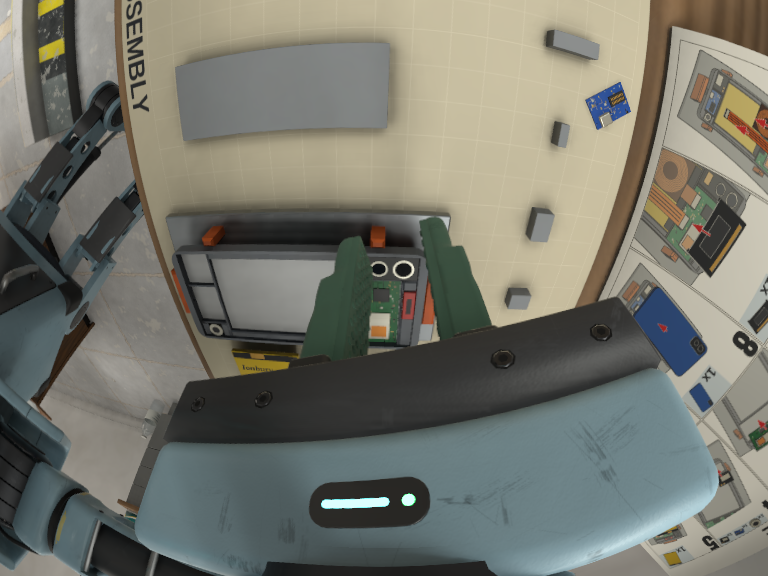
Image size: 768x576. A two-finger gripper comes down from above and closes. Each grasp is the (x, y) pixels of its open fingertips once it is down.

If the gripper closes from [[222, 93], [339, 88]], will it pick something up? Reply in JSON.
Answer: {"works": false, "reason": "too_narrow"}

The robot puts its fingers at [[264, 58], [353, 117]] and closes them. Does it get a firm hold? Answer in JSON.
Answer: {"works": false, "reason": "too_narrow"}

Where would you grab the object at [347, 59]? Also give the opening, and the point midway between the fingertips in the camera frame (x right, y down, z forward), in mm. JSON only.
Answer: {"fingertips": [[276, 30], [281, 147]], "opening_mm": 68, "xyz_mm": [-57, -107, 150]}

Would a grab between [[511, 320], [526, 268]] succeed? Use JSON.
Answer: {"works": true}

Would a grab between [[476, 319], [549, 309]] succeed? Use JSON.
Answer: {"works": false, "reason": "misses"}

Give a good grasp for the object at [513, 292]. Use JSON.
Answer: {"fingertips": [[510, 314], [521, 276]]}

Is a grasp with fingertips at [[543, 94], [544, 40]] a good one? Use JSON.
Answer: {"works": false, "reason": "finger_hits_object"}

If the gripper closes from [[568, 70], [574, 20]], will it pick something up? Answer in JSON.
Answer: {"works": true}

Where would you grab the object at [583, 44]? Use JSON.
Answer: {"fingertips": [[567, 70], [571, 19]]}

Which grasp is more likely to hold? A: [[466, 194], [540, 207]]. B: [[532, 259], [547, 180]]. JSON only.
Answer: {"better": "B", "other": "finger_hits_object"}

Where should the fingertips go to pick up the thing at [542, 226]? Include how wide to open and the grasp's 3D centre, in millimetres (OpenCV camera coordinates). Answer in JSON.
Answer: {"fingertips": [[513, 220], [560, 224]], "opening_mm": 35, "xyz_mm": [99, -42, 196]}

